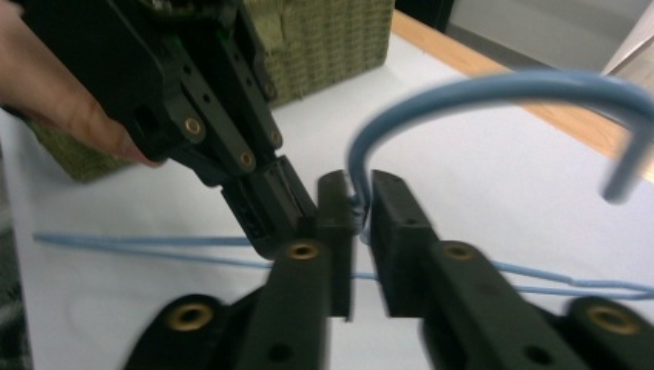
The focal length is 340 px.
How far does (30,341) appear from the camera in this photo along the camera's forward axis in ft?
0.724

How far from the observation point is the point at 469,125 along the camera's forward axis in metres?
0.373

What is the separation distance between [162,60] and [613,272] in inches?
13.42

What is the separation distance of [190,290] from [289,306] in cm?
22.0

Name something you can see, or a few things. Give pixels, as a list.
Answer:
- curved hook (492, 88)

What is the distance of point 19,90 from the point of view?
0.383 ft

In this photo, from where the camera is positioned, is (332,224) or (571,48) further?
(571,48)

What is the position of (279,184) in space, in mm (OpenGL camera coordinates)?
(-20, 0, -147)

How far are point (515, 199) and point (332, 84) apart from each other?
0.239 meters

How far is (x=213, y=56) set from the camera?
0.133m

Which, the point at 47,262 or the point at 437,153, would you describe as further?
the point at 437,153

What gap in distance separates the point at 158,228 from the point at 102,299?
63mm

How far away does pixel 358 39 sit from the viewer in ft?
1.291

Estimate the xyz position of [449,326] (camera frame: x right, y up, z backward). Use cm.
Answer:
(2.3, -2.6, -6.2)

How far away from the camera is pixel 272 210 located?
143mm

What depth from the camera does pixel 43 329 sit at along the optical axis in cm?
22.5

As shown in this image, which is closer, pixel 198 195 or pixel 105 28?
pixel 105 28

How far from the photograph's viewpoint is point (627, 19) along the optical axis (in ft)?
4.102
